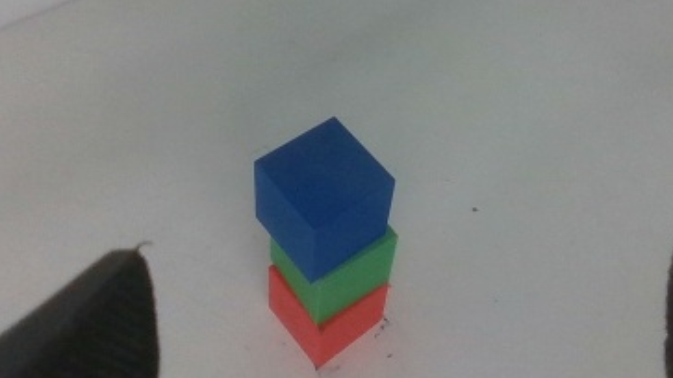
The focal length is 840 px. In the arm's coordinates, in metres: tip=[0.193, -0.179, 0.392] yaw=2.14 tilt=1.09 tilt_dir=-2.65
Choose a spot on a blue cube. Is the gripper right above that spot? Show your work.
Blue cube: at (325, 193)
Going straight down, the gripper lands: below the picture
Gap right in the picture ≈ -0.002 m
Gap up in the picture ≈ 0.172 m
Picture right, in the arm's axes = (cos(yaw), sin(yaw)) = (cos(2.14), sin(2.14)) = (-0.539, 0.842)
Picture up, in the arm's axes = (-sin(yaw), cos(yaw)) = (-0.842, -0.539)
Move = gap right × picture right + gap up × picture up = -0.002 × (-0.539, 0.842) + 0.172 × (-0.842, -0.539) = (-0.144, -0.094) m
New position = tip + move = (0.193, -0.179) + (-0.144, -0.094) = (0.049, -0.273) m
Distance to move = √((-0.144)² + (-0.094)²) = 0.172 m
Lined up (within 0.02 m)? 0.172 ≥ 0.02, so no
